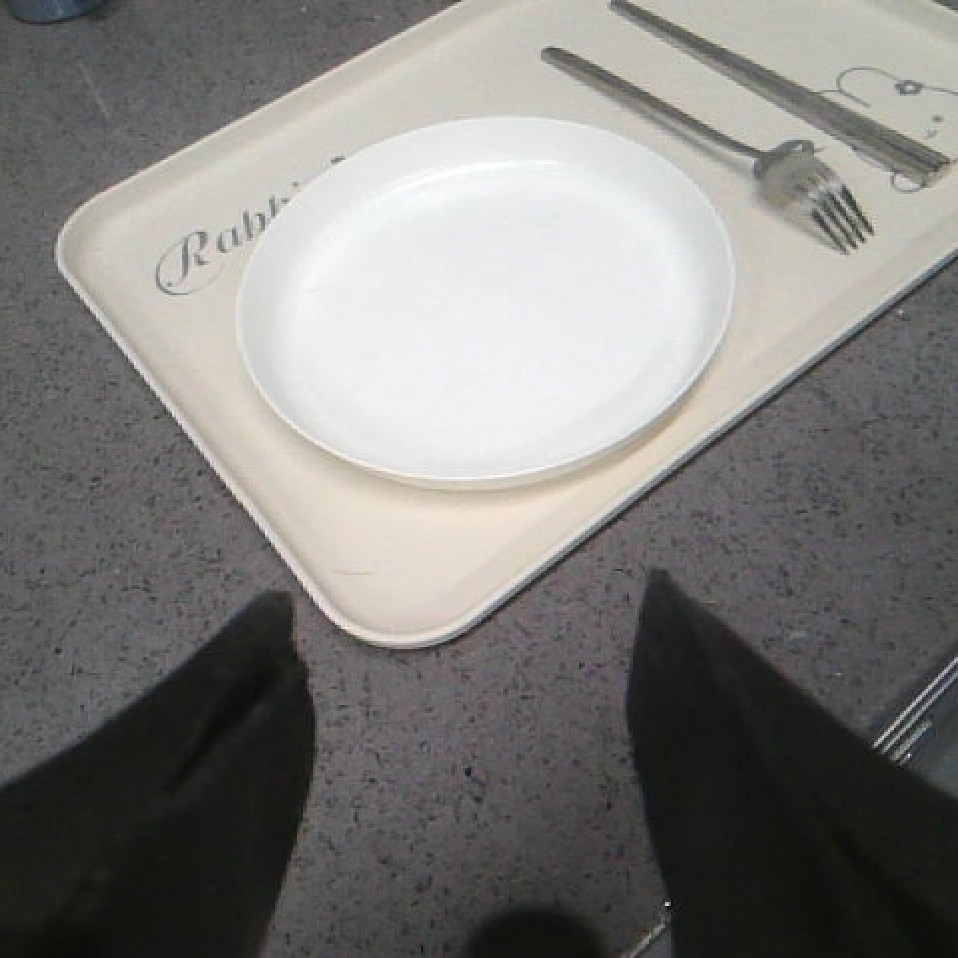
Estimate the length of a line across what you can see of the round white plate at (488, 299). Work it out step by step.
Actual size ≈ 18.0 cm
Opposite edges: (239, 301), (730, 301)
Size in the image = 730 - 239 = 491 px
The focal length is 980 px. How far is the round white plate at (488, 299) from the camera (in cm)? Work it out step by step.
Distance = focal length · actual size / size in the image = 980 · 18.0 / 491 = 35.9 cm
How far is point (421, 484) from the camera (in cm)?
32.2
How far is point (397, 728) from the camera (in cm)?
28.5
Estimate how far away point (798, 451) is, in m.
0.324
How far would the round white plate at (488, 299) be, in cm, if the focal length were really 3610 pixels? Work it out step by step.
Distance = focal length · actual size / size in the image = 3610 · 18.0 / 491 = 132.3 cm
